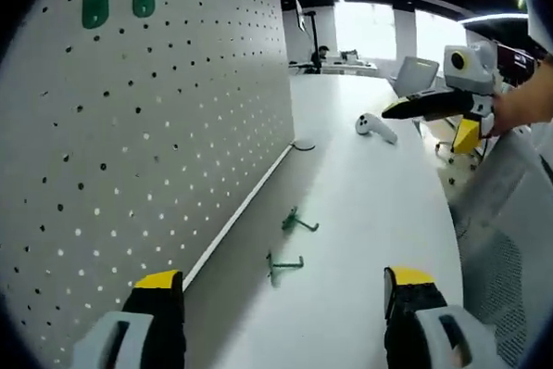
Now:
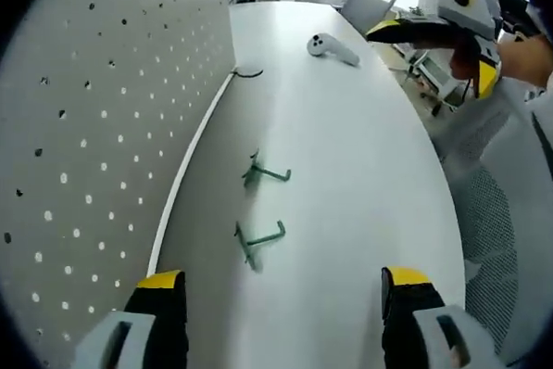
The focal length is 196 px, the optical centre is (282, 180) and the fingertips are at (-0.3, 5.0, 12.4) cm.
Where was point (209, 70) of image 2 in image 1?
[267, 137]
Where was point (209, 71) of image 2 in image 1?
[266, 138]
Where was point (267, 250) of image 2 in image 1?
[287, 275]
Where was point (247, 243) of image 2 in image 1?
[273, 264]
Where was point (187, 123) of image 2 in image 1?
[241, 185]
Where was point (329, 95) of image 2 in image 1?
[365, 170]
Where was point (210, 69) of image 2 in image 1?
[268, 136]
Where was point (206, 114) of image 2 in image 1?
[260, 180]
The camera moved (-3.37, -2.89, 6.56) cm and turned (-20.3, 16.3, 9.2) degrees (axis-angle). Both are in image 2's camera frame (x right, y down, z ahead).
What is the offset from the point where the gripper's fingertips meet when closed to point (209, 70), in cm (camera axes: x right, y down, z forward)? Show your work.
Same point in image 1: (267, 137)
Lens distortion: too large to triangulate
Depth ≈ 23.8 cm
Right of the camera ≈ -10.5 cm
Down from the camera ≈ -15.9 cm
From the fingertips = (right, down, depth) - fingertips = (-10.5, -15.9, 23.8) - (-0.3, 5.0, 12.4) = (-10.2, -20.9, 11.4) cm
If I closed now, would that point be between the fingertips? no
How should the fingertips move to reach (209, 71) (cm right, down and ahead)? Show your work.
Same point in image 1: (266, 138)
Lens distortion: too large to triangulate
Depth ≈ 23.9 cm
Right of the camera ≈ -10.5 cm
Down from the camera ≈ -15.8 cm
From the fingertips = (right, down, depth) - fingertips = (-10.5, -15.8, 23.9) - (-0.3, 5.0, 12.4) = (-10.2, -20.8, 11.5) cm
If I closed now, would that point be between the fingertips? no
